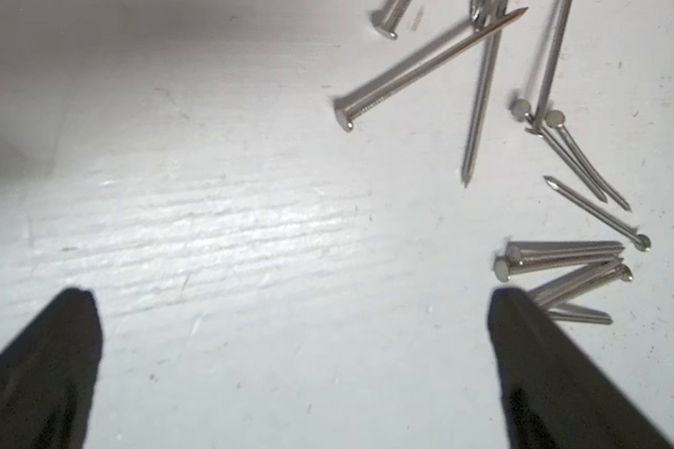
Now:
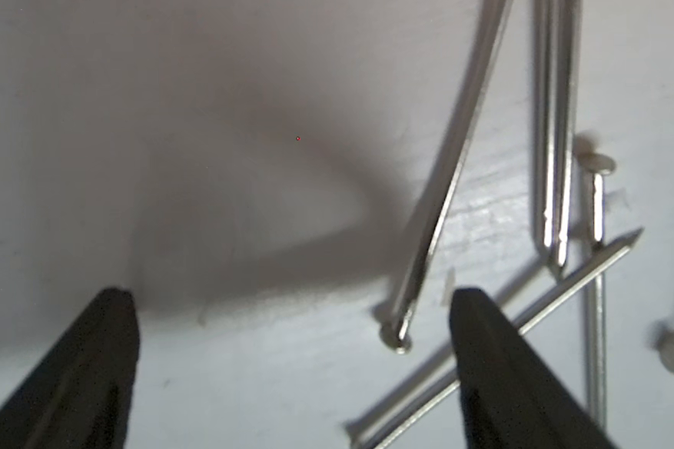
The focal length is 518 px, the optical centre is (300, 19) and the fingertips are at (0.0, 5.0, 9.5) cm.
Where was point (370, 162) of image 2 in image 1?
out of view
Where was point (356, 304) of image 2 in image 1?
[361, 8]
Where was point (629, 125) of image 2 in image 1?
out of view
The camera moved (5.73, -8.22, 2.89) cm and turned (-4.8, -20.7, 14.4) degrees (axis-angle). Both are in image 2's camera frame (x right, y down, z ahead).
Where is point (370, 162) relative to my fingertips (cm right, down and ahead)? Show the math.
Same point in image 1: out of view, so can't triangulate
Depth ≈ 10.2 cm
Right of the camera ≈ 1.4 cm
Down from the camera ≈ 2.6 cm
From the fingertips = (right, down, depth) − fingertips = (1.4, 2.6, 10.2) − (0.0, 5.0, 9.5) = (1.4, -2.4, 0.7) cm
If I closed now, would that point be between the fingertips? no
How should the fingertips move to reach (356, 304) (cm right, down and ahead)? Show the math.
Same point in image 1: (361, 8)
Lens distortion: small
With the camera's turn undone = (361, 8) rotated by (4.8, 20.7, -14.4) degrees = (556, -82)
Parallax in y = -82 − 304 = -386 px
Pixels from centre = -82 − 19 = -101 px
Depth = (focal length × move down − pixels from centre × move ahead) ÷ parallax = (518 × (-8.22) − (-101) × 2.89) ÷ (-386) = (-4257.96 − (-291.89)) ÷ (-386) = -3966.07 ÷ (-386) = 10.3 cm
Right of the camera ≈ 1.1 cm
Down from the camera ≈ 5.3 cm
From the fingertips = (right, down, depth) − fingertips = (1.1, 5.3, 10.3) − (0.0, 5.0, 9.5) = (1.1, 0.3, 0.8) cm
If I closed now, would that point be between the fingertips? maybe
